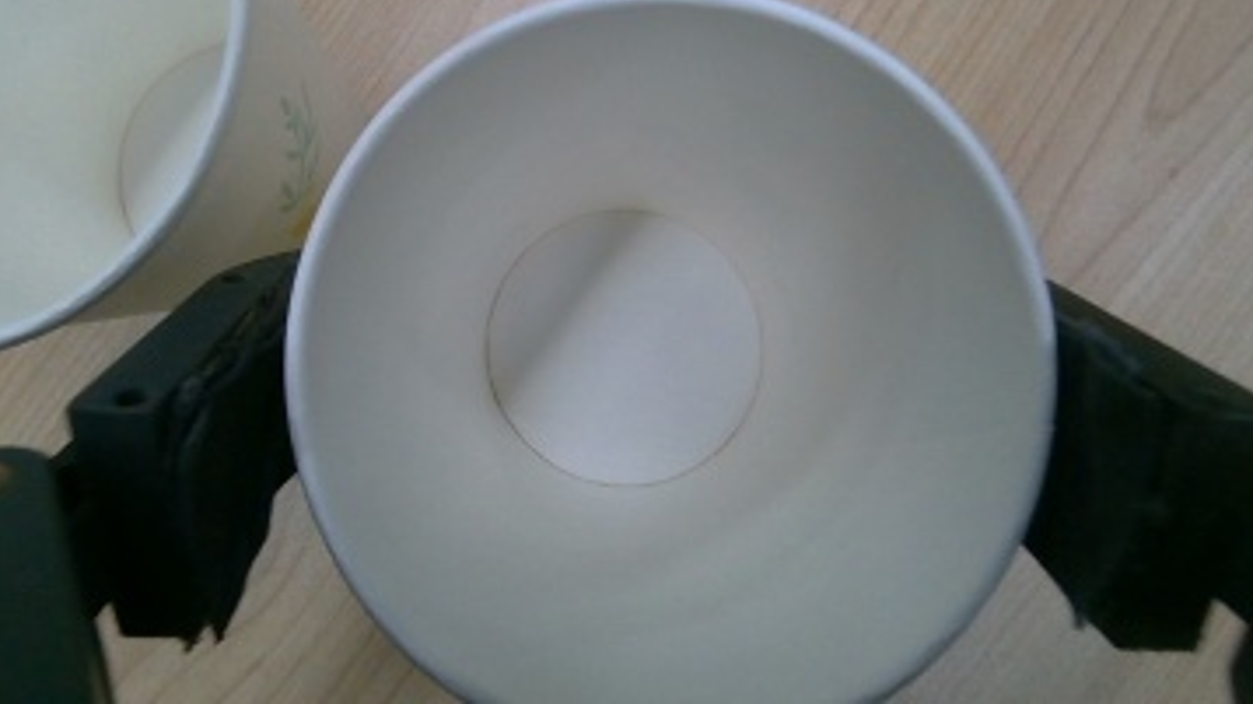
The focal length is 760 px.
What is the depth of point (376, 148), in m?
0.071
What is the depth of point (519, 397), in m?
0.144
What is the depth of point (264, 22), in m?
0.084
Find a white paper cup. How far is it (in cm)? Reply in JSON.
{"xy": [670, 330], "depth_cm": 14.2}
